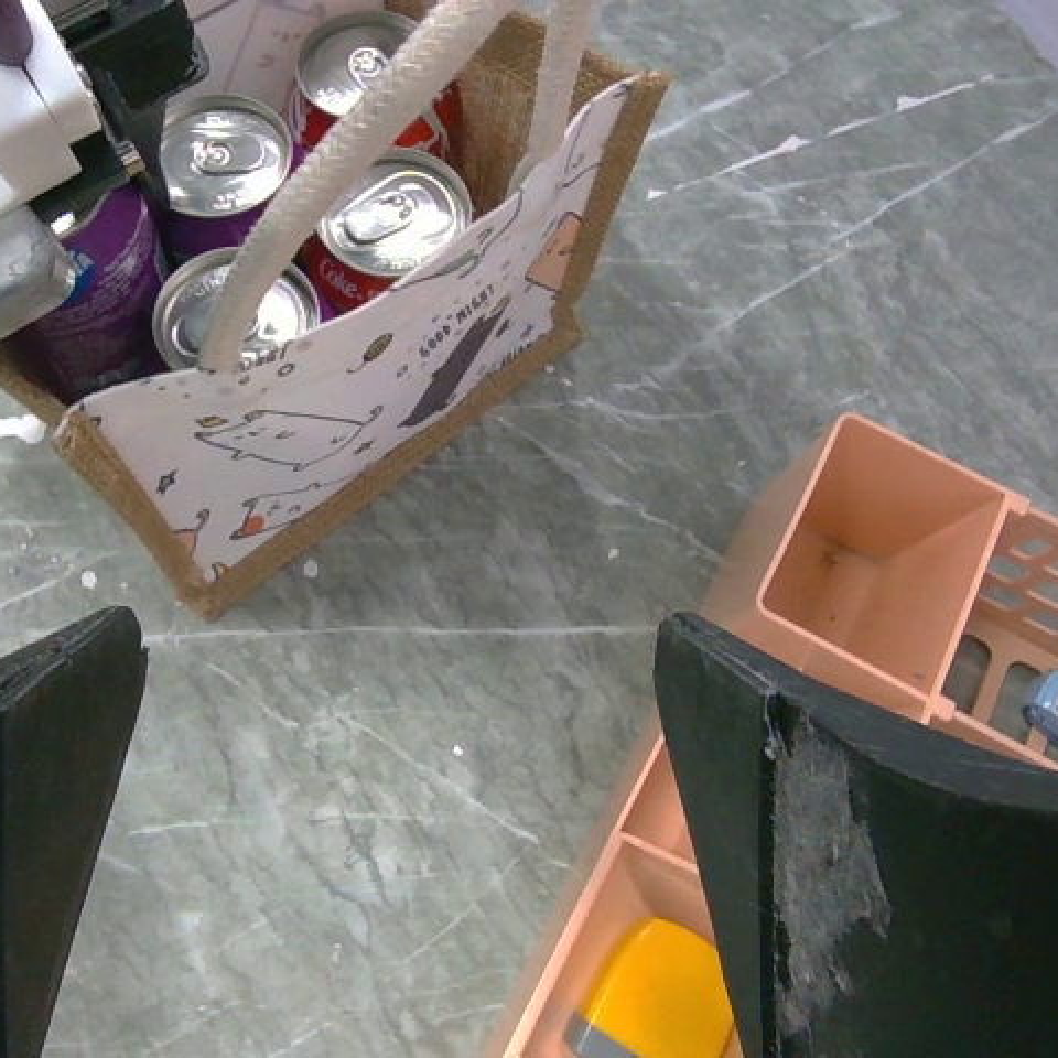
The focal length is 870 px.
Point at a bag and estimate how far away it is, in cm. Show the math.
Position in the image: (230, 463)
Edge pixels: (97, 489), (639, 73)
Span in the image = √((639 − 97)² + (489 − 73)²) = 683 px
Physical span ≈ 20.6 cm
Distance = focal length × physical span ÷ span in the image = 870 × 20.6 ÷ 683 = 26.2 cm
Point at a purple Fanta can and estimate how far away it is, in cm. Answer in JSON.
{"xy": [225, 153], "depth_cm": 30.2}
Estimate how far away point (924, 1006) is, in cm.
7.5
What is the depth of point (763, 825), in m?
0.11
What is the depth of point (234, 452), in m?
0.27
